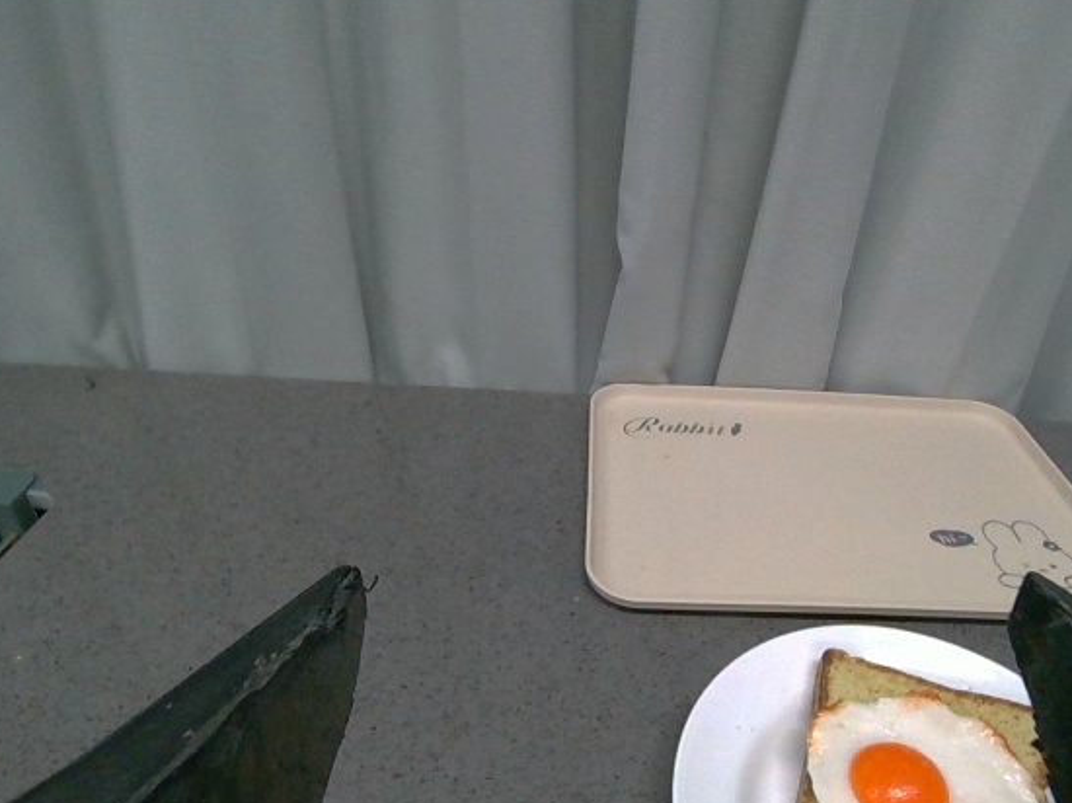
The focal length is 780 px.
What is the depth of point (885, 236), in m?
0.625
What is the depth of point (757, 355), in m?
0.677
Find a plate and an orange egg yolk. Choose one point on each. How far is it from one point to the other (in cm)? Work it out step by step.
Plate: pixel (737, 761), depth: about 37.3 cm
Orange egg yolk: pixel (897, 782), depth: about 34.7 cm
Difference in the image plane: about 6.8 cm
Depth difference = 37.3 - 34.7 = 2.6 cm
Total distance = sqrt(difference in the image plane^2 + depth difference^2) = sqrt(6.8^2 + 2.6^2) = 7.3 cm
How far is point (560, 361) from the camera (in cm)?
68.5
